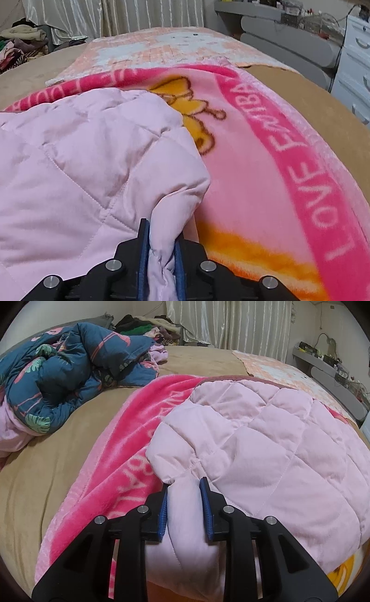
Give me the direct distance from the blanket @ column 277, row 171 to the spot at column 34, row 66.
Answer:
1319 millimeters.
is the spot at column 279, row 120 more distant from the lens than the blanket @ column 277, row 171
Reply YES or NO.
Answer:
YES.
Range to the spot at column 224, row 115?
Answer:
305 millimeters.
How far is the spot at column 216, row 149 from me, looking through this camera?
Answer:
251 millimeters.
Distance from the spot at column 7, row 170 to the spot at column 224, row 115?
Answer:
283 millimeters.
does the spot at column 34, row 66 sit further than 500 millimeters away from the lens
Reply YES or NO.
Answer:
YES.
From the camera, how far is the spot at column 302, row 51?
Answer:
1111 millimeters.
